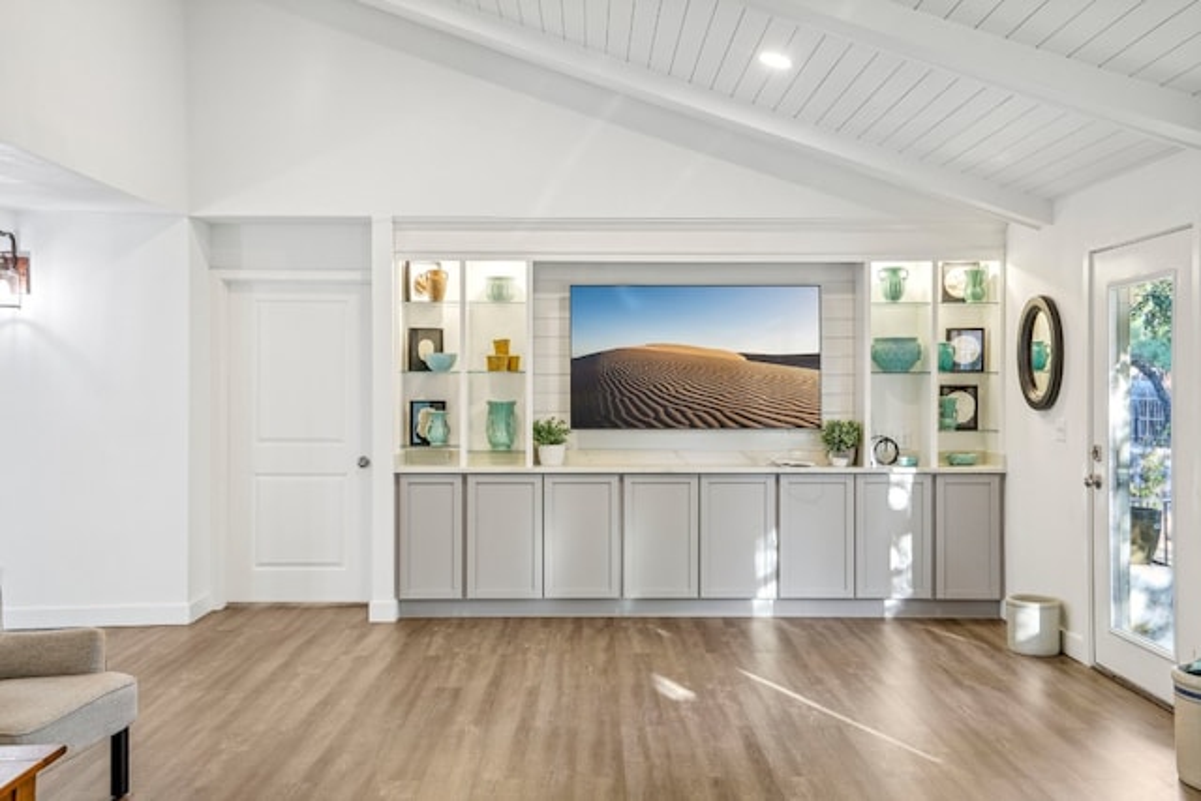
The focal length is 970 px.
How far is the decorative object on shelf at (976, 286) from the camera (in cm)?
604.3
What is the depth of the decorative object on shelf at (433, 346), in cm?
614.5
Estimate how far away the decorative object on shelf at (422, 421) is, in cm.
610.9
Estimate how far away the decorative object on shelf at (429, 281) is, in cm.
610.5
